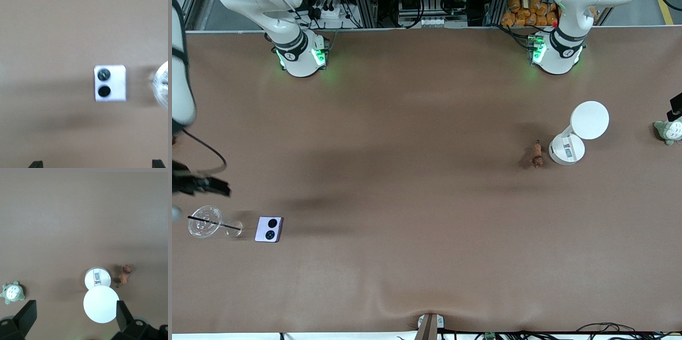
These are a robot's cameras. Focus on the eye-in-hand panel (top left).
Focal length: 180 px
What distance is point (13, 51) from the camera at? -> 48.6 cm.
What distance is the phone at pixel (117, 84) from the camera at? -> 44.9 cm.
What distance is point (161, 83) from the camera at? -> 31.0 cm.
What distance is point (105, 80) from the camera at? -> 45.3 cm.
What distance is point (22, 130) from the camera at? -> 50.1 cm.
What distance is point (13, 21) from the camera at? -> 47.9 cm.
